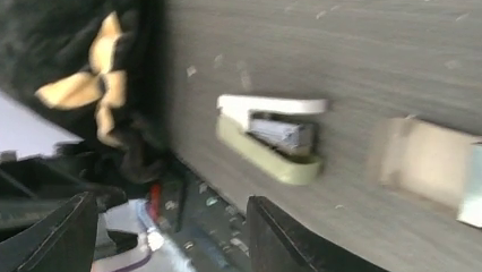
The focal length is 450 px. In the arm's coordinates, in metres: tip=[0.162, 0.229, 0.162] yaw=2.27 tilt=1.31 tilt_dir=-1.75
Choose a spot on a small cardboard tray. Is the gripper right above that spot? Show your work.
Small cardboard tray: pixel (427, 163)
Where the gripper would land: (463, 184)
Offset right in the picture ≈ -0.020 m
Offset up in the picture ≈ 0.009 m
Picture right, in the arm's axes = (cos(yaw), sin(yaw)) = (cos(2.27), sin(2.27)) = (-0.644, 0.765)
Picture up, in the arm's axes = (-sin(yaw), cos(yaw)) = (-0.765, -0.644)
Move = offset right × picture right + offset up × picture up = -0.020 × (-0.644, 0.765) + 0.009 × (-0.765, -0.644) = (0.006, -0.021) m
Goal = tip + move = (0.162, 0.229) + (0.006, -0.021) = (0.168, 0.208) m
Distance to move = √(0.006² + (-0.021)²) = 0.022 m
Lined up (within 0.02 m)? 0.022 ≥ 0.02, so no
